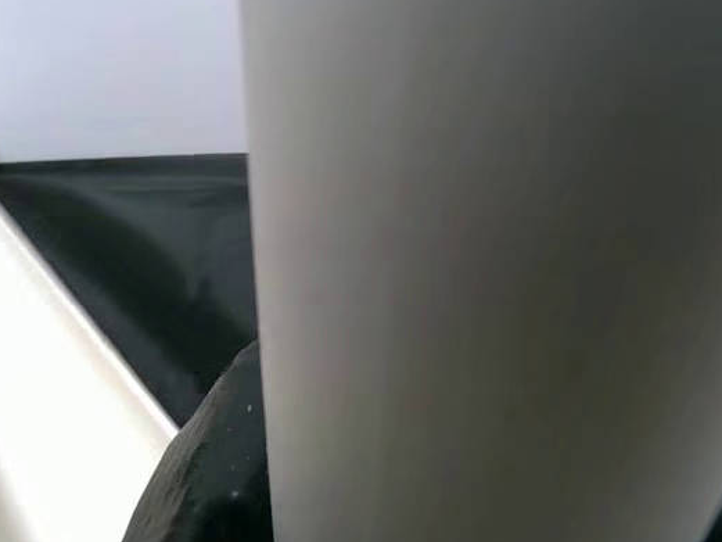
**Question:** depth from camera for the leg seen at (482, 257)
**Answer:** That's 44 millimetres.

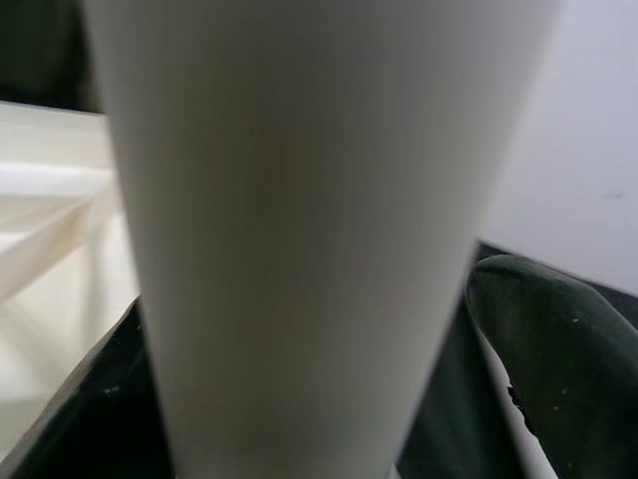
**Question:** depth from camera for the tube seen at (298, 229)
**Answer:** That's 64 millimetres.

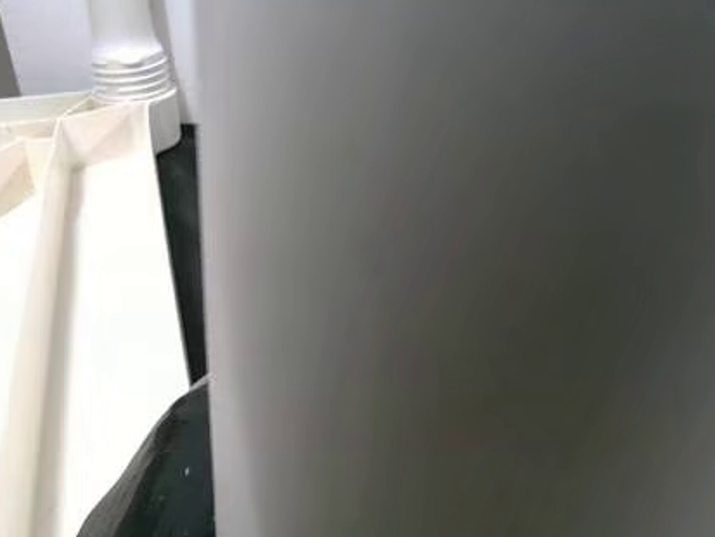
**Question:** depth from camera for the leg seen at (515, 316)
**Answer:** That's 53 millimetres.

